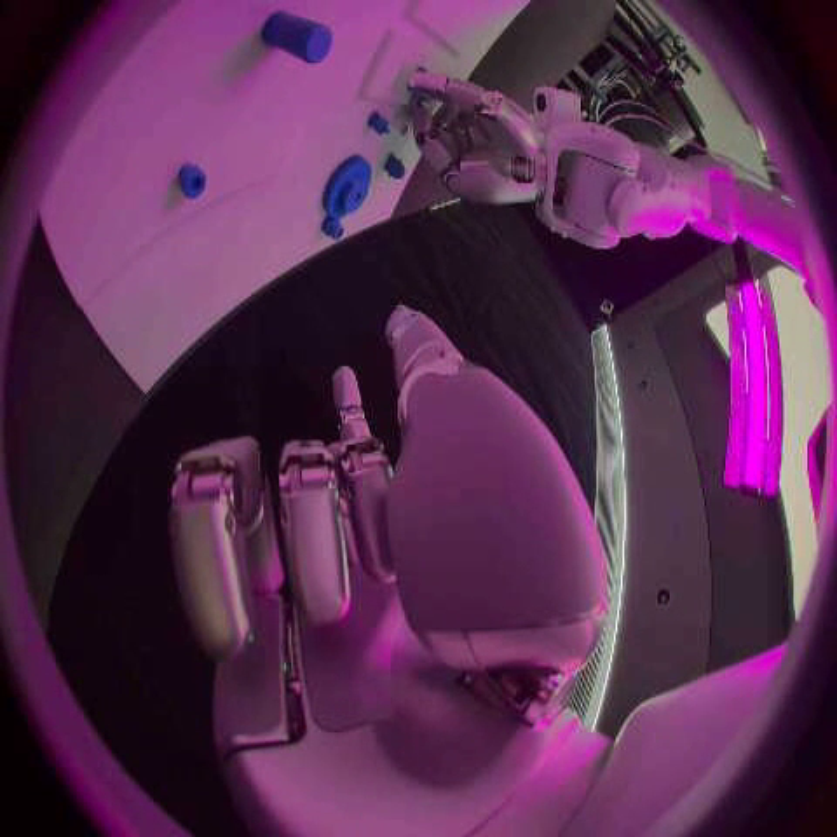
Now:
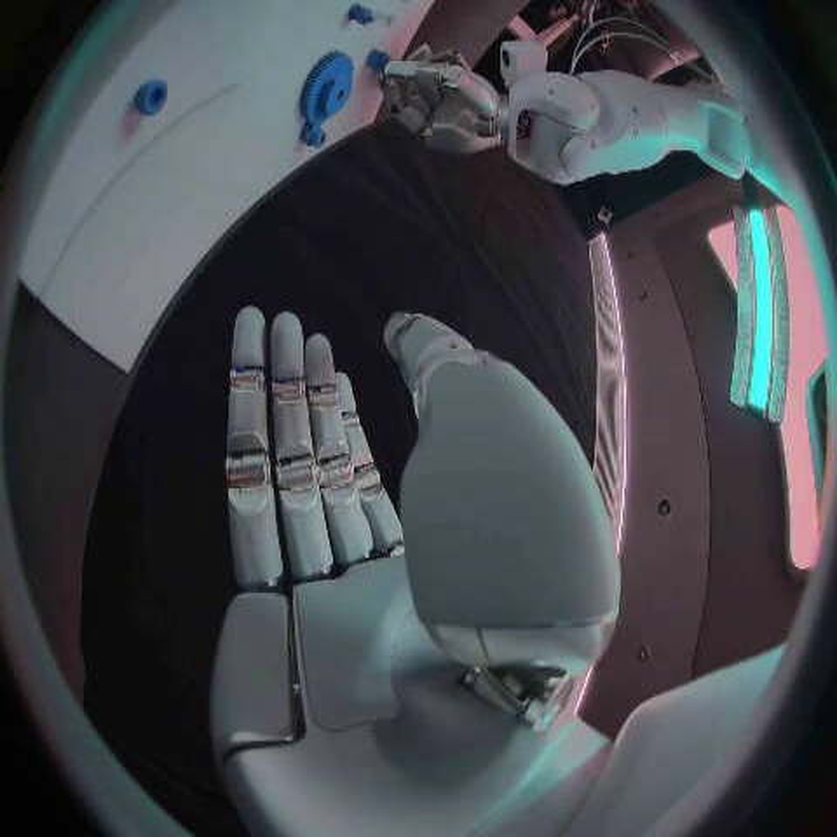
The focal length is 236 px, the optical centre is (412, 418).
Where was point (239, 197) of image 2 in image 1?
[260, 274]
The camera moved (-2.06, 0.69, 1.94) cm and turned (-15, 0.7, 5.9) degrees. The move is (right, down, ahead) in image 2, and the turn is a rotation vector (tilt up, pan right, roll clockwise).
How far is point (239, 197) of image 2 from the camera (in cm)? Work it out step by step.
Same point in image 1: (260, 274)
Lens distortion: too large to triangulate
Depth by eye ≈ 13.8 cm
